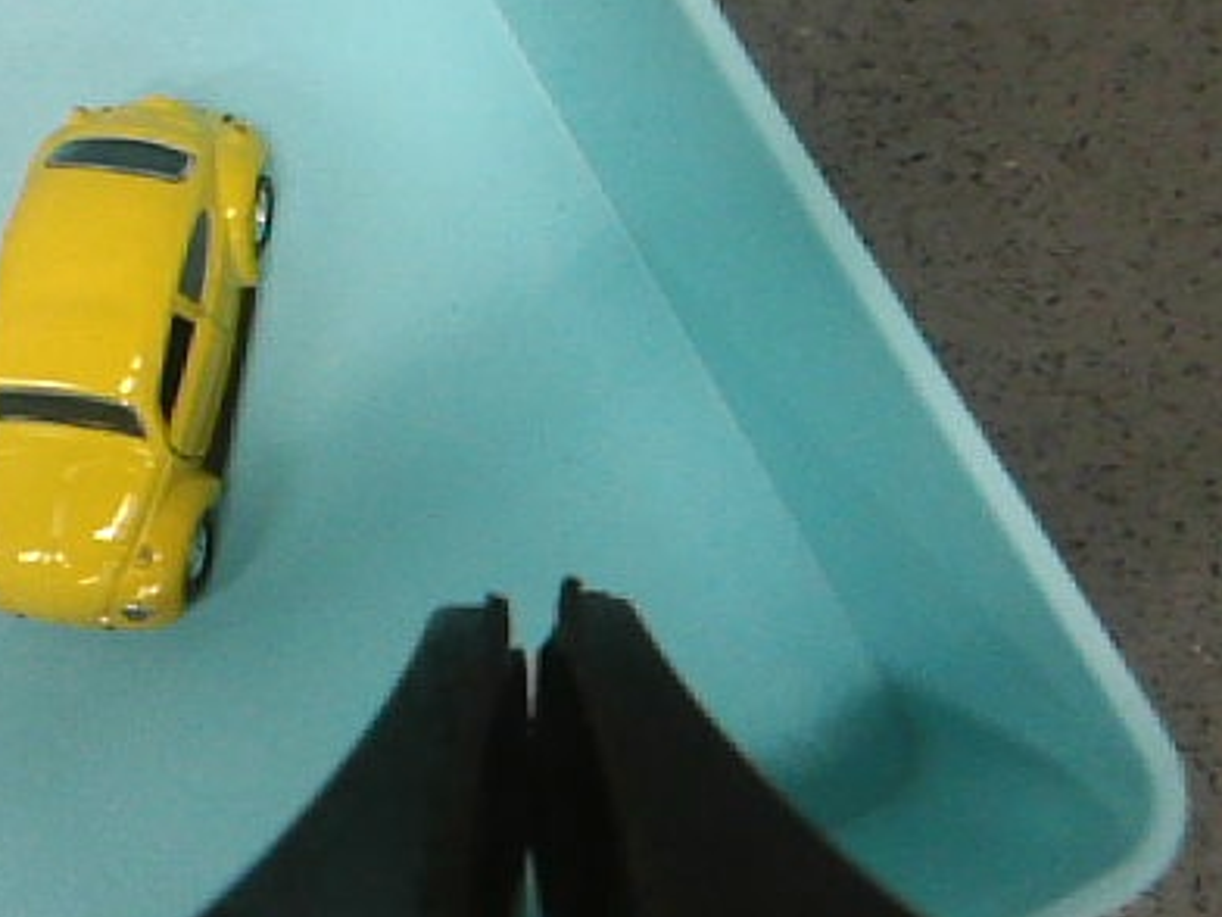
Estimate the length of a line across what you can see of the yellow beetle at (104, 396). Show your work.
Actual size ≈ 10.2 cm
Opposite edges: (64, 622), (157, 97)
Size in pixels = √((157 - 64)² + (622 - 97)²) = 533 px
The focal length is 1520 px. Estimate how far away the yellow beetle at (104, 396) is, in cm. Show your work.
Depth = focal length × actual size / size in pixels = 1520 × 10.2 / 533 = 29.1 cm
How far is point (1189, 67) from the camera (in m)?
0.321
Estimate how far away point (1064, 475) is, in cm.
30.2
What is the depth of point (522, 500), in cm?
29.9
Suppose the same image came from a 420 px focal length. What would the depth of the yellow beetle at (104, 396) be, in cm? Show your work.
Depth = focal length × actual size / size in pixels = 420 × 10.2 / 533 = 8.0 cm
